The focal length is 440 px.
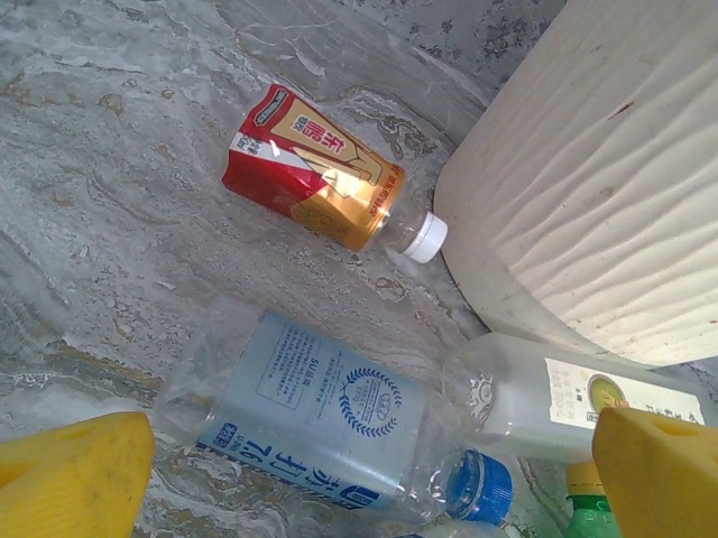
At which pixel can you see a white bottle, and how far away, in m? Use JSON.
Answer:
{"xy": [561, 398], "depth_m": 0.223}

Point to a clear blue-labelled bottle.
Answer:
[320, 409]

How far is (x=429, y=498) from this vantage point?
0.588 ft

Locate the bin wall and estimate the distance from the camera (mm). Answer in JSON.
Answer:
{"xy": [595, 168], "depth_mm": 204}

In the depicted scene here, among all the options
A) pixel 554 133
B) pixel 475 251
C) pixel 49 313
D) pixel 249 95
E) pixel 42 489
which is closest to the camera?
pixel 42 489

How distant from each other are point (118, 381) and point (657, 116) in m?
0.257

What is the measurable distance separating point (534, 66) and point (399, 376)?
189 mm

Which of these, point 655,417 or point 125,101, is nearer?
point 655,417

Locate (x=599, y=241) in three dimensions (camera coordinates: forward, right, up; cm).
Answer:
(21.6, 11.6, 1.4)

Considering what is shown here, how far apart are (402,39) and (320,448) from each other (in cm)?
40.3

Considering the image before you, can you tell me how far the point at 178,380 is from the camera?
15.8 cm

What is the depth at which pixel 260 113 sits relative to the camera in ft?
0.745

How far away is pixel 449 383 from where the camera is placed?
0.260 m

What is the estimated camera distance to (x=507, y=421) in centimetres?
21.0

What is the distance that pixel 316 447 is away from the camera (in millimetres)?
165

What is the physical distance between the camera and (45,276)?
0.202 meters

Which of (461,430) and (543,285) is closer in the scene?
(461,430)

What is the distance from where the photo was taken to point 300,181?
0.765ft

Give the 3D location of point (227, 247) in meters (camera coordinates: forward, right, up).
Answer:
(0.248, -0.077, 0.013)

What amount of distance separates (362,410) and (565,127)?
0.543 feet
